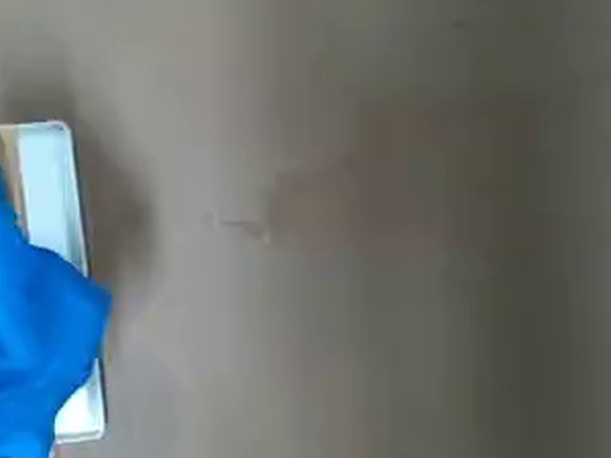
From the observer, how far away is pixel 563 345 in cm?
64.4

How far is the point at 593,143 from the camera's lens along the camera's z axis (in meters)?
0.625

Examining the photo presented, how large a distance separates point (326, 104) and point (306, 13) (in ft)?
0.223

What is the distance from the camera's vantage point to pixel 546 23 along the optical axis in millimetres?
606

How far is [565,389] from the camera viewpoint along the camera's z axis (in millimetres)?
649

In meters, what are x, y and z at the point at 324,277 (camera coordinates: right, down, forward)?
(0.013, 0.037, 0.606)

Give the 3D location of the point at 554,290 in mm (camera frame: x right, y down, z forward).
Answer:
(190, 47, 636)

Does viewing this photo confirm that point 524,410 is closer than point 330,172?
No

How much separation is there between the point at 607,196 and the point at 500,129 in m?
0.101

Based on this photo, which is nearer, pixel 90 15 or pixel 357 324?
pixel 90 15

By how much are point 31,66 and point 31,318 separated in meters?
0.215

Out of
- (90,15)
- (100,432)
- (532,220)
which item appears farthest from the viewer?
(532,220)

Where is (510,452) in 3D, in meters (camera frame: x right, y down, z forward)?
(0.160, 0.178, 0.649)

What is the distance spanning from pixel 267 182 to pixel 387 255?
4.24 inches

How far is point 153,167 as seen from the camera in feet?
1.883

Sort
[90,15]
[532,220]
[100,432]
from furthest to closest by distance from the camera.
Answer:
[532,220], [100,432], [90,15]

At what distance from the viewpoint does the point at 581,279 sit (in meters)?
0.638

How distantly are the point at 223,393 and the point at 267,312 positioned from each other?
7.2 cm

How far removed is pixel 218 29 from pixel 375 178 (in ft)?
0.524

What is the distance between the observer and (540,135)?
617 millimetres

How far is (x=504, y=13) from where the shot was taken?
1.967 feet

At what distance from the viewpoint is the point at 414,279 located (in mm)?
617
